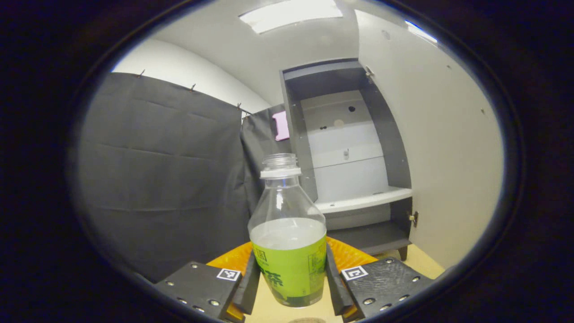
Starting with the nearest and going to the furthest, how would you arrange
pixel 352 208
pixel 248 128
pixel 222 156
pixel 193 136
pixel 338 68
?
pixel 352 208, pixel 338 68, pixel 193 136, pixel 222 156, pixel 248 128

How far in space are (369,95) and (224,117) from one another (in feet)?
4.362

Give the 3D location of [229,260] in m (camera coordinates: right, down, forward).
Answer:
(-0.048, 0.093, 0.086)

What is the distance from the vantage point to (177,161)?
0.802 meters

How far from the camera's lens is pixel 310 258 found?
0.269ft

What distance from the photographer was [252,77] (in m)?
2.406

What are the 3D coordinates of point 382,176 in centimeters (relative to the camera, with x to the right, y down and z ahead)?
(50.8, 8.6, 62.8)

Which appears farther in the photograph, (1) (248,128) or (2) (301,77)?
(1) (248,128)

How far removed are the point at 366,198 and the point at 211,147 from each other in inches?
46.47

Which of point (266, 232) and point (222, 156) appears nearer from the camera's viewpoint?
point (266, 232)

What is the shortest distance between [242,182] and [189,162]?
55.5cm

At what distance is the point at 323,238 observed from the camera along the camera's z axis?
94 mm

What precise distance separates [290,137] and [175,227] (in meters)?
0.965

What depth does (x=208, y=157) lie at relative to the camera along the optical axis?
105.3 centimetres

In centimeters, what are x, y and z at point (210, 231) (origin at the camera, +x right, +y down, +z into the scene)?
(-56.5, 58.7, 85.0)

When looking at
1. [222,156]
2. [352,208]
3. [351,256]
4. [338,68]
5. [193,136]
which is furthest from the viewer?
[222,156]

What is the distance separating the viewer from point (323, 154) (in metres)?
0.749

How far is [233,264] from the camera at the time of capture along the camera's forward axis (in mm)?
82

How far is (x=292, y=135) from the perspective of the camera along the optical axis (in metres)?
0.496

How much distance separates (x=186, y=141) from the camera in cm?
89.7

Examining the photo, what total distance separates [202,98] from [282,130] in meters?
0.902

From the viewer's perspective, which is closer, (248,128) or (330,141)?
(330,141)

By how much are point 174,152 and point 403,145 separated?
4.185 feet
